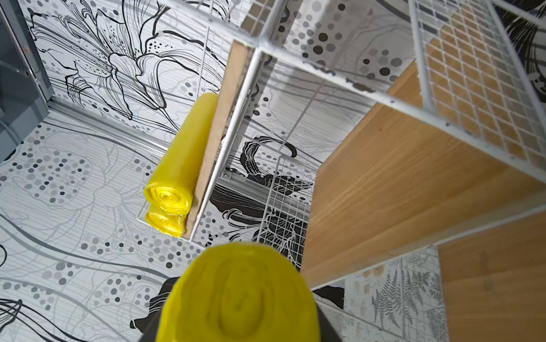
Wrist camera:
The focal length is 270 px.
Query: is the spot at (43, 299) behind the spot at (169, 162) depth-wise
Yes or no?
Result: yes
Query: distance camera the spot at (253, 131)
Reply in plain English.
Result: Approximately 640 millimetres.
Query: Please report the distance between the lens and the spot at (122, 78). Reply in plain English.
Result: Around 587 millimetres.
